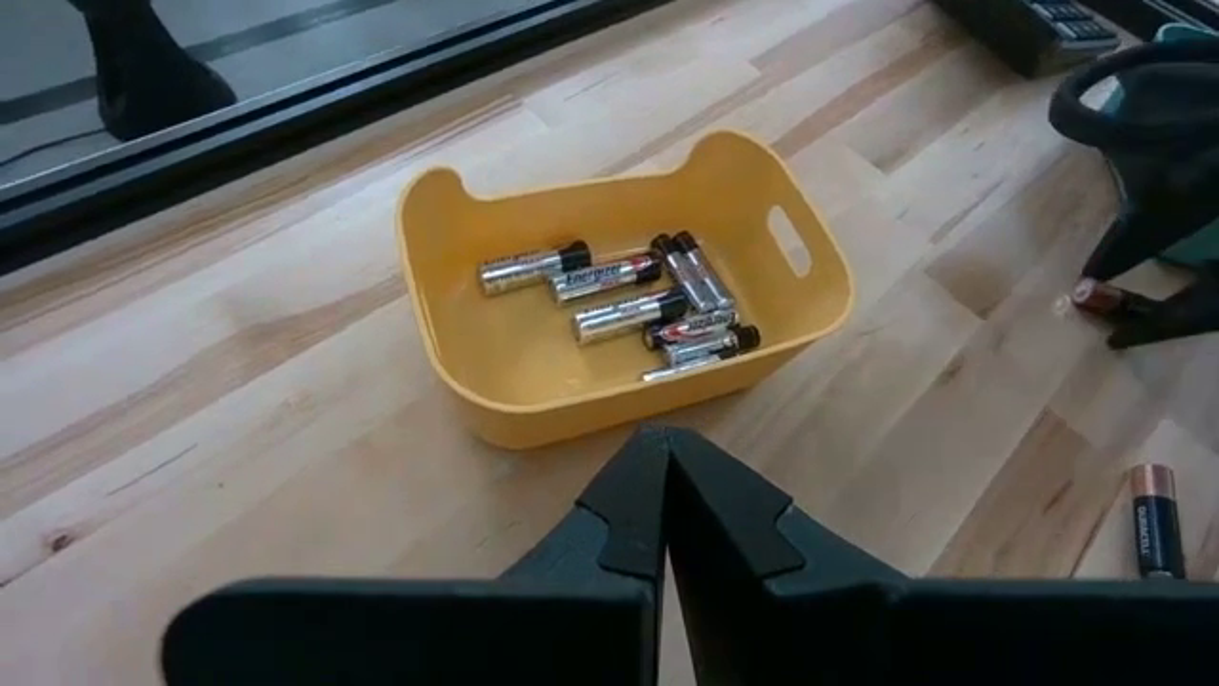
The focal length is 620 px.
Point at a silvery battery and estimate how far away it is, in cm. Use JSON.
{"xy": [595, 279], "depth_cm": 26.4}
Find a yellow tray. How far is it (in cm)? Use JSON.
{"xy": [477, 326], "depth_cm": 25.2}
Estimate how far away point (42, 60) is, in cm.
137.3
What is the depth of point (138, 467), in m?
0.207
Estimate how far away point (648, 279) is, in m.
0.273
